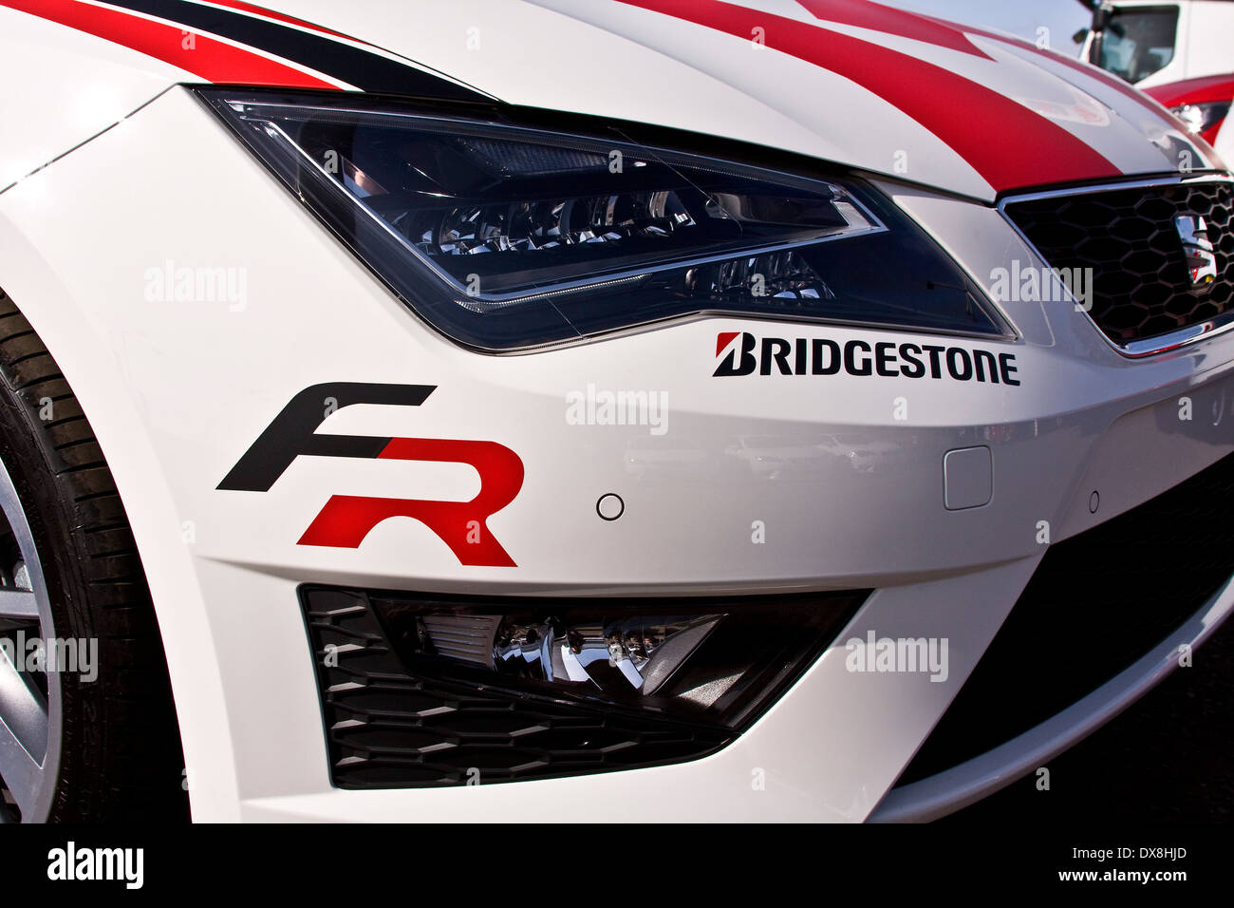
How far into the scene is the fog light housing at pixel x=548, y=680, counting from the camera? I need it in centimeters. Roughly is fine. Looks like 107 cm.
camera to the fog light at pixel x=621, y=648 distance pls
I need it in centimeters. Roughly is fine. Somewhere near 107 cm.
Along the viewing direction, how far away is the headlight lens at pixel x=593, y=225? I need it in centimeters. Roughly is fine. Somewhere near 106 cm.
